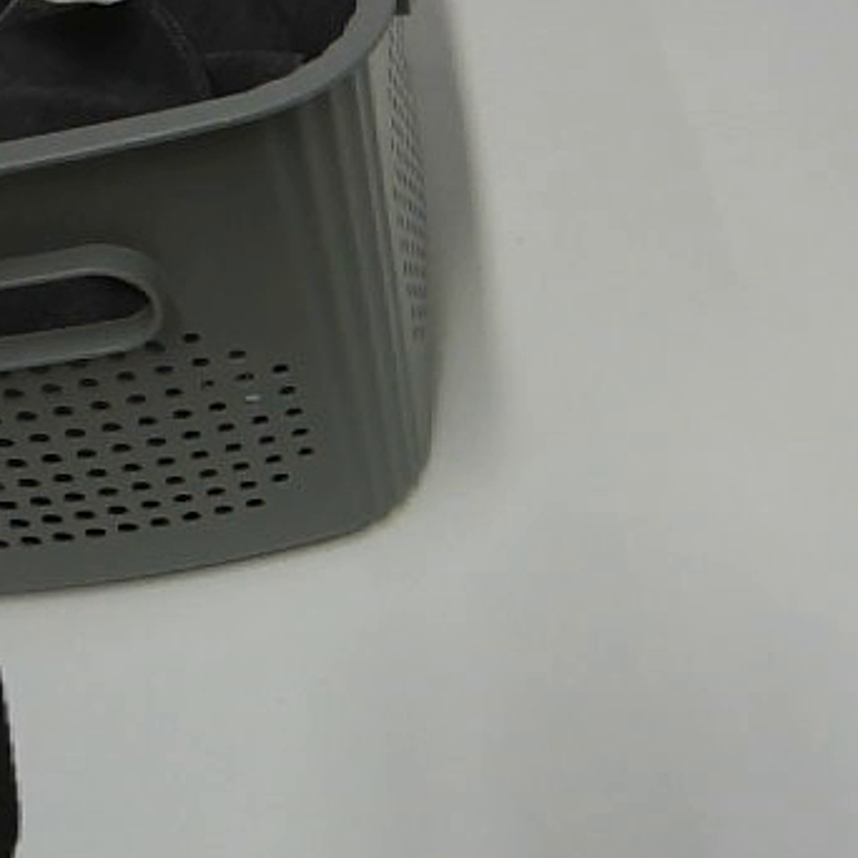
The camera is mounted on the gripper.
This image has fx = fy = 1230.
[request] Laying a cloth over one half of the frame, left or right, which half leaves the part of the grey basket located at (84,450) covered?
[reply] left
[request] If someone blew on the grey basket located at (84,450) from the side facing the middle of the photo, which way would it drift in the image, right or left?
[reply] left
